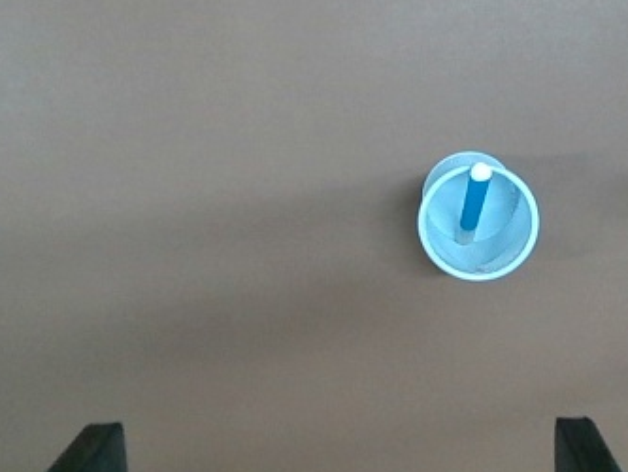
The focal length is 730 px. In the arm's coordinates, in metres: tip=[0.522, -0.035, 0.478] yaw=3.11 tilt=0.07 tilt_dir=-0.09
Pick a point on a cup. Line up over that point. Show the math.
Cup: at (504, 240)
Where the gripper would land: (409, 176)
Offset right in the image ~ 0.079 m
Offset up in the image ~ -0.047 m
Image right, in the arm's axes = (cos(yaw), sin(yaw)) = (cos(3.11), sin(3.11)) = (-1.000, 0.032)
Image up, in the arm's axes = (-sin(yaw), cos(yaw)) = (-0.032, -1.000)
Move = offset right * image right + offset up * image up = 0.079 * (-1.000, 0.032) + (-0.047) * (-0.032, -1.000) = (-0.077, 0.050) m
Target = tip + move = (0.522, -0.035) + (-0.077, 0.050) = (0.445, 0.015) m
Length of the move = sqrt((-0.077)**2 + 0.050**2) = 0.092 m
Lined up before moving (within 0.02 m)? 0.092 >= 0.02, so no
